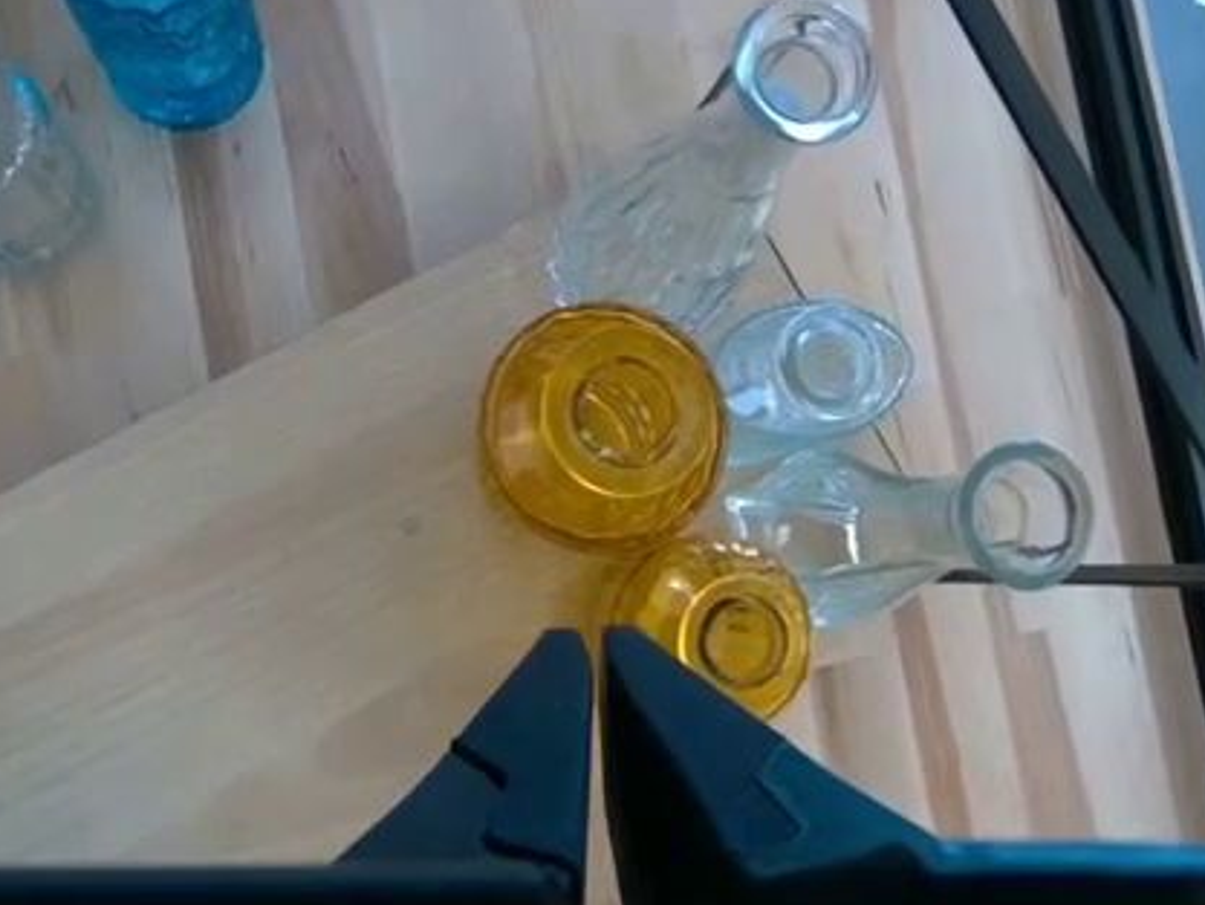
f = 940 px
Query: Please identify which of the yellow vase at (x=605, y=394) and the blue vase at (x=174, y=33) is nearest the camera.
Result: That's the yellow vase.
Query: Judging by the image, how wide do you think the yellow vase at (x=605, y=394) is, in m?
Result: Probably around 0.068 meters.
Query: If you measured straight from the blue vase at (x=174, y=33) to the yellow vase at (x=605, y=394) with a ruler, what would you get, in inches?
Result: roughly 7.9 inches
